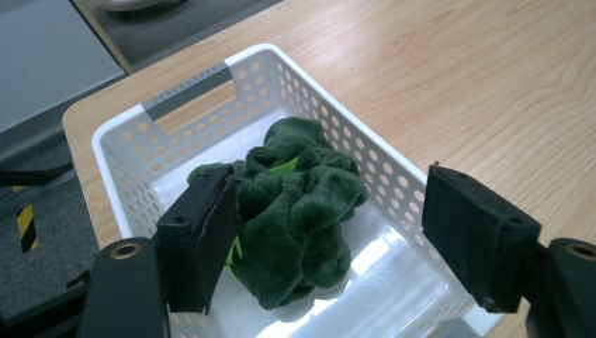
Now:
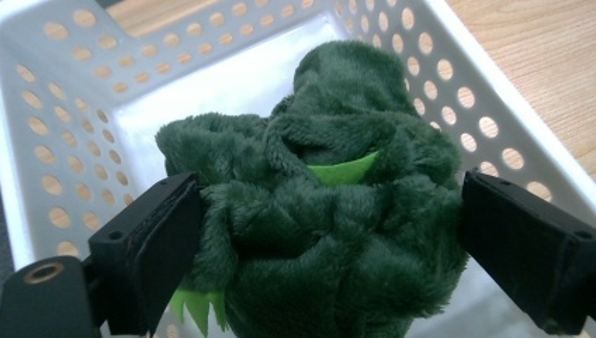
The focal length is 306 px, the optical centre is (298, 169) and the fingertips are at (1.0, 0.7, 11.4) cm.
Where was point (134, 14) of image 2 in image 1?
[168, 122]
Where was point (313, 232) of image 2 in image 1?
[273, 192]
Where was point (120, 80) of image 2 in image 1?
[157, 162]
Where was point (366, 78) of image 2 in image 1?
[300, 134]
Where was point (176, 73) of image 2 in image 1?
[190, 155]
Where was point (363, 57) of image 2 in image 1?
[297, 123]
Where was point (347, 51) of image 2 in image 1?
[288, 122]
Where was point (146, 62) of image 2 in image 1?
[173, 149]
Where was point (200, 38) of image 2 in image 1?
[205, 132]
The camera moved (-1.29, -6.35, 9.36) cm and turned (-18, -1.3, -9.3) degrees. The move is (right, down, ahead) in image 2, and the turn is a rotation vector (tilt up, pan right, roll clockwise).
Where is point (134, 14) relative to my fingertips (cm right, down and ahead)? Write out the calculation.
Same point in image 1: (168, 122)
Lens distortion: small
Corrected for the turn = (168, 122) rotated by (18, 1.3, 9.3) degrees = (180, -7)
Parallax in x = 180 - 134 = 46 px
Pixels from centre = 180 - 298 = -118 px
Depth = (focal length * move right - pixels from centre * move ahead) / parallax = (306 * (-1.29) - (-118) * 9.36) / 46 = (-394.74 - (-1104.48)) / 46 = 709.74 / 46 = 15.4 cm
Right of the camera = (x - centre x) * depth / focal length = (134 - 298) * 15.4 / 306 = -8.3 cm
Down from the camera = (y - centre y) * depth / focal length = (14 - 169) * 15.4 / 306 = -7.8 cm
Offset = (right, down, depth) - fingertips = (-8.3, -7.8, 15.4) - (1.0, 0.7, 11.4) = (-9.3, -8.5, 4.0) cm
Is that point where the fingertips would close? no
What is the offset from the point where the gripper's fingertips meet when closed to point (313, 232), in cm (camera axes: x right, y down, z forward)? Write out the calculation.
Same point in image 1: (273, 192)
Lens distortion: small
Corrected for the turn = (273, 192) rotated by (18, 1.3, 9.3) degrees = (284, 91)
Parallax in y = 91 - 232 = -141 px
Pixels from centre = 91 - 169 = -78 px
Depth = (focal length * move down - pixels from centre * move ahead) / parallax = (306 * (-6.35) - (-78) * 9.36) / (-141) = (-1943.1 - (-730.08)) / (-141) = -1213.02 / (-141) = 8.6 cm
Right of the camera = (x - centre x) * depth / focal length = (313 - 298) * 8.6 / 306 = 0.4 cm
Down from the camera = (y - centre y) * depth / focal length = (232 - 169) * 8.6 / 306 = 1.8 cm
Offset = (right, down, depth) - fingertips = (0.4, 1.8, 8.6) - (1.0, 0.7, 11.4) = (-0.6, 1.1, -2.8) cm
Is that point where the fingertips would close? maybe
